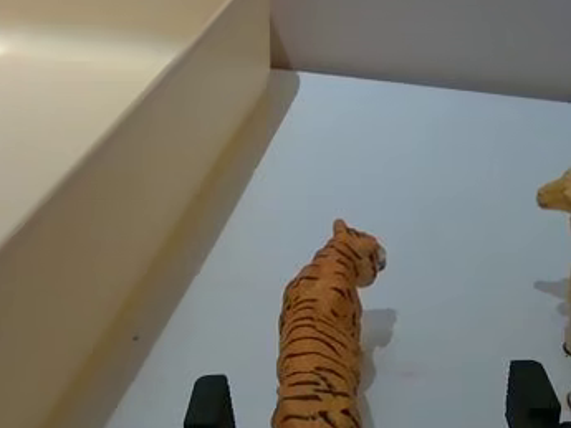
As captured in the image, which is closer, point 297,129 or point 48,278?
point 48,278

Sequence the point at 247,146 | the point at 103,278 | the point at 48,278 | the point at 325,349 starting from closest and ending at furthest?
the point at 325,349 → the point at 48,278 → the point at 103,278 → the point at 247,146

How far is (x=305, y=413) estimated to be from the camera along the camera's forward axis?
0.549ft

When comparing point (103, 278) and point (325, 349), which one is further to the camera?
point (103, 278)

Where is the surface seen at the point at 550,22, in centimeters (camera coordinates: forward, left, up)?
(35.0, -14.5, 10.6)

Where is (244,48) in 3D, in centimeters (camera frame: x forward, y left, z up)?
(33.1, 2.0, 8.1)

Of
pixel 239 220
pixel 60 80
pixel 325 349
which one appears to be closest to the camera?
pixel 325 349

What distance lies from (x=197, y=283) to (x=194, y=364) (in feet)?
0.139

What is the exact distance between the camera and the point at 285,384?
178mm

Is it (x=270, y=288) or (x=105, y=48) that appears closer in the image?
(x=270, y=288)

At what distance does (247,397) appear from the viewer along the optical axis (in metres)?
0.235

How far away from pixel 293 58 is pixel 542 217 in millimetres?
193

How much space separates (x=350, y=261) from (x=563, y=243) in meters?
0.130

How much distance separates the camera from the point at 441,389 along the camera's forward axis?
0.230 m

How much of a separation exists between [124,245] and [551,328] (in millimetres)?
169

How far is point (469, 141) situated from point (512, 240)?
7.6 cm

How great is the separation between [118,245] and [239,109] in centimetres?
12.3

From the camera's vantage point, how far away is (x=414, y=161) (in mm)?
336

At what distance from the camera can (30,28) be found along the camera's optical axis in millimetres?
448

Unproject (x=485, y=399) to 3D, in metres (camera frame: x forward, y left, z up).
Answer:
(0.226, -0.072, -0.067)

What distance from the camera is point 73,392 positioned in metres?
0.243

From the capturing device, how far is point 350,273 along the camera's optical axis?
210 millimetres

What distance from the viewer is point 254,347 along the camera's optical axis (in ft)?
0.827
